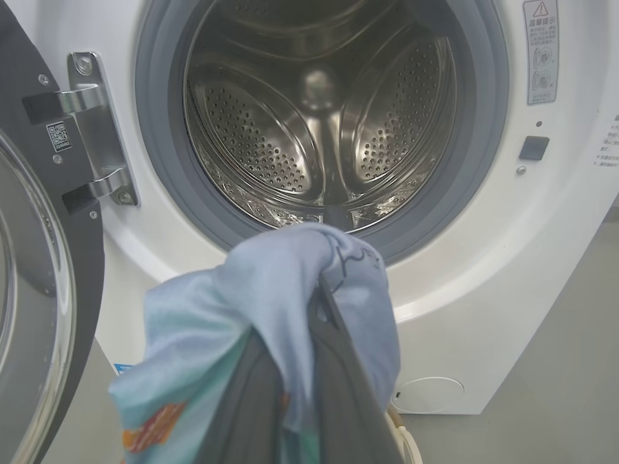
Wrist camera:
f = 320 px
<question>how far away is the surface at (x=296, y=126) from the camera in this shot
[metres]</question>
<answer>approximately 0.593 m</answer>
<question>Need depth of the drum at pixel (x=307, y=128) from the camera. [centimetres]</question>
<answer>approximately 59.4 cm</answer>
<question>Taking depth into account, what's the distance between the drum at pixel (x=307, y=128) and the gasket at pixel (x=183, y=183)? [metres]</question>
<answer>approximately 0.341 m</answer>
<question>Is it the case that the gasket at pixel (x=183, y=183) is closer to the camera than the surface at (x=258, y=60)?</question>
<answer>yes</answer>
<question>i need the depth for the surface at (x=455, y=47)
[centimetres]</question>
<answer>approximately 25.5 cm</answer>
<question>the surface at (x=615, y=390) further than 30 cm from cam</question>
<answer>yes</answer>
